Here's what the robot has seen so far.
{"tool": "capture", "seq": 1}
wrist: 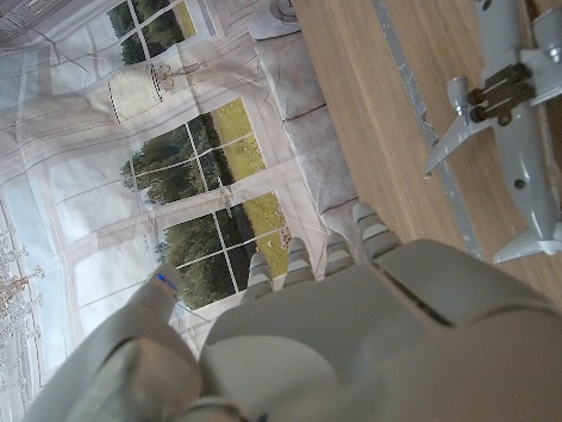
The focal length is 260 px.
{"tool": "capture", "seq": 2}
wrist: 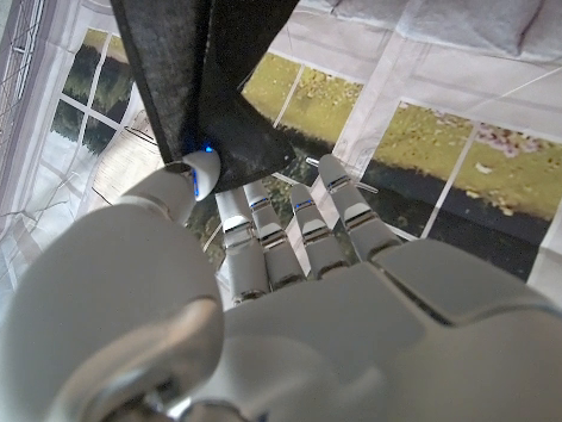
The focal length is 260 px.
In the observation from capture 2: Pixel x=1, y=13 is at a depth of 554 mm.
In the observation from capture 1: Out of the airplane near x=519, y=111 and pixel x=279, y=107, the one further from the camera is pixel x=279, y=107.
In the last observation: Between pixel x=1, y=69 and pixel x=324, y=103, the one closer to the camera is pixel x=324, y=103.
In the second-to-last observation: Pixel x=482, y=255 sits 234 mm from the camera.
